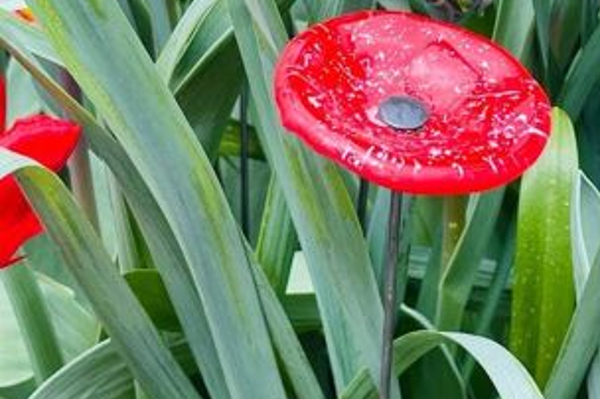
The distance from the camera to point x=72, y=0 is 0.710 meters.
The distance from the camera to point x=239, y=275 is 0.757 meters.
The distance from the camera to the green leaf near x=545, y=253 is 0.826 meters.
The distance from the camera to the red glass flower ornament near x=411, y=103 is 0.710 meters.
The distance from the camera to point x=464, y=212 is 0.871 meters.
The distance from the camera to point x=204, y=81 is 0.832 meters.
